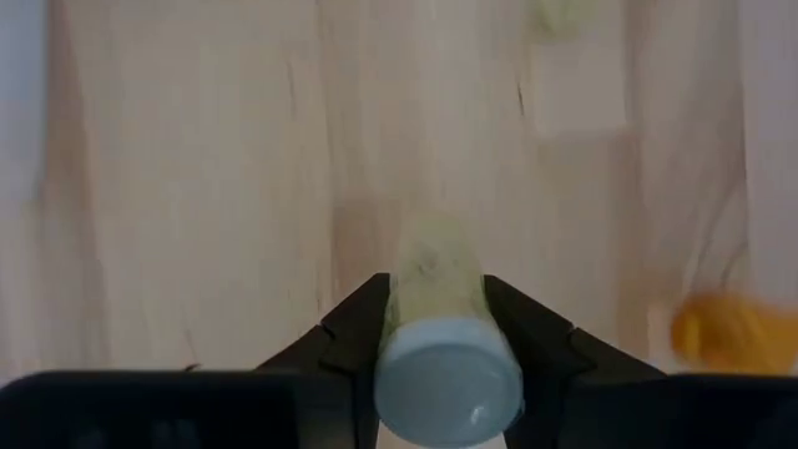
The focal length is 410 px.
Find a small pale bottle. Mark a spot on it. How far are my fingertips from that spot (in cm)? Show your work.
Where the fingertips would meet: at (439, 299), depth ≈ 11.0 cm
Small pale bottle: at (437, 293), depth ≈ 8.1 cm
Ahead = object depth − fingertip depth = 8.1 − 11.0 = -2.9 cm
Right of the fingertips ≈ -0.3 cm
Down from the fingertips ≈ -0.6 cm
Straight-line distance = √(ahead² + right² + down²) = √((-2.9)² + (-0.3)² + (-0.6)²) = 3.0 cm
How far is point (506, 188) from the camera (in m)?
0.186
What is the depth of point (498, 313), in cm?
8.5
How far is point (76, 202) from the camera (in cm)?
18.2
